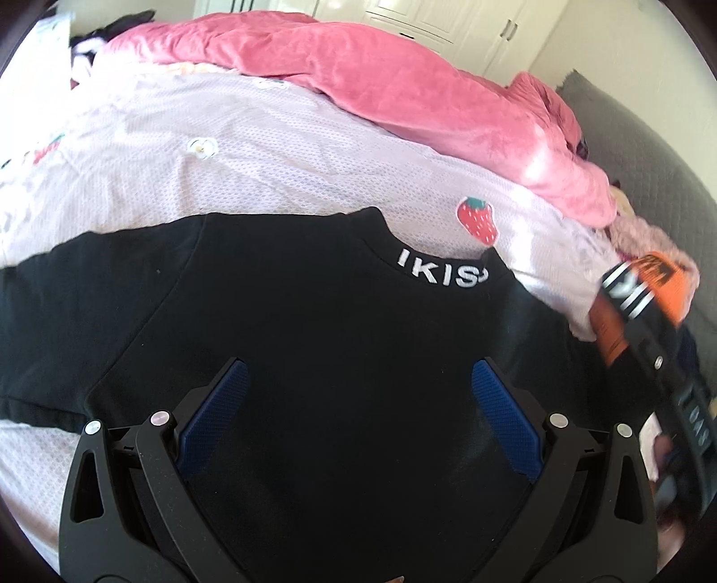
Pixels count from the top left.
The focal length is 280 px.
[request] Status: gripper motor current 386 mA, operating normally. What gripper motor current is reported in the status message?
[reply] The reported gripper motor current is 386 mA.
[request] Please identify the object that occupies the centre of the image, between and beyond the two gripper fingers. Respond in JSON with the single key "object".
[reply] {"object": "black garment"}
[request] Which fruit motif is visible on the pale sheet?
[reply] Red strawberries
[request] The surface at (327, 450) and the surface at (410, 134): which of them is farther from the lens?
[reply] the surface at (410, 134)
[request] Under 40 centimetres from the camera, the bed at (278, 148)? (Y/N)
[reply] Y
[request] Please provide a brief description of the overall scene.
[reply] A black garment with white lettering at its collar is spread out on a bed covered with a pale, patterned sheet. A rumpled pink duvet lies across the far side of the bed, with white cabinetry behind it and a grey headboard to the right. Two gripper fingers with blue pads extend into the foreground.
[request] How far is the surface at (163, 145) from where the picture was taken?
[reply] approx. 20.4 centimetres
